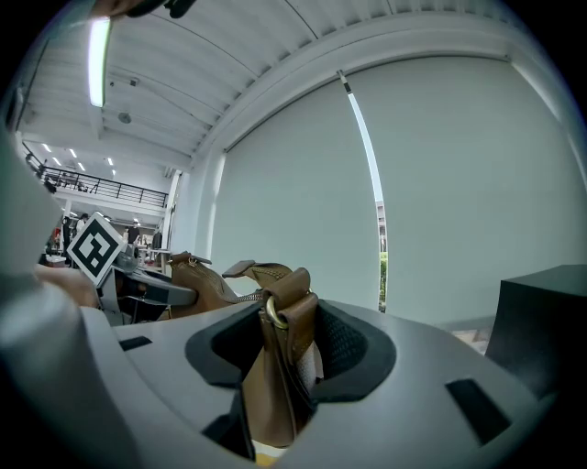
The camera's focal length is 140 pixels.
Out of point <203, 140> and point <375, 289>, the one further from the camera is point <203, 140>.
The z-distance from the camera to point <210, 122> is 1.500 meters.
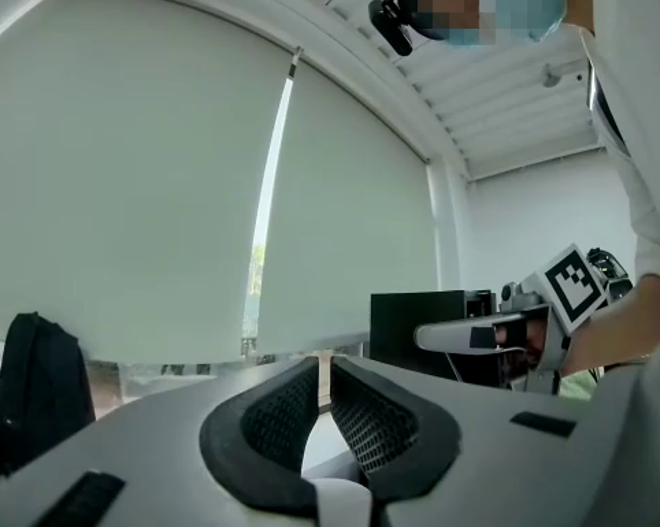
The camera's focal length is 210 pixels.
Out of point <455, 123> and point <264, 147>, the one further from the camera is point <455, 123>.
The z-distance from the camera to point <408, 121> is 1.653 meters.
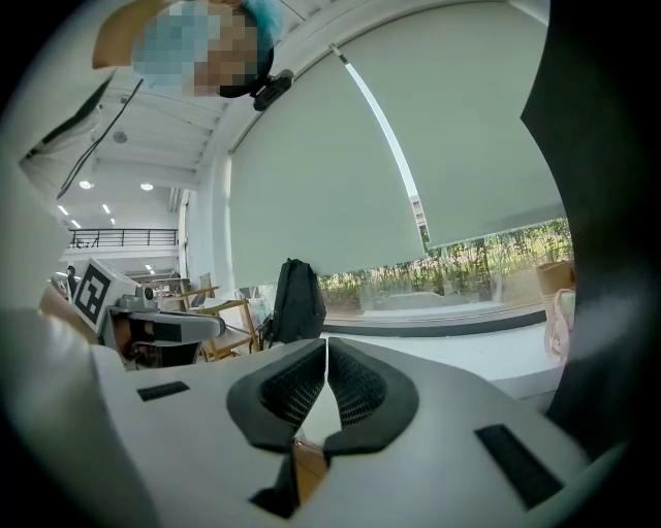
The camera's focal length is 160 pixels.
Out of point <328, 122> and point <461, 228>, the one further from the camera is point <328, 122>.
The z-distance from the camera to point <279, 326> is 0.827 meters.
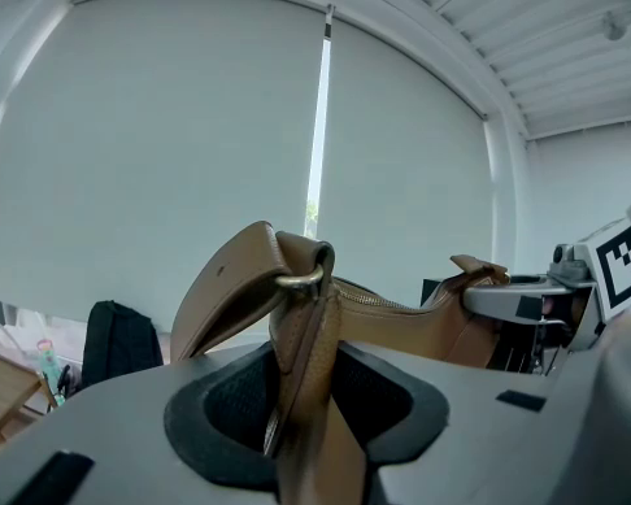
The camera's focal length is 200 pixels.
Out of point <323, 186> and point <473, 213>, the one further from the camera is point <473, 213>.
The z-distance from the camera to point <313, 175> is 0.762 meters.
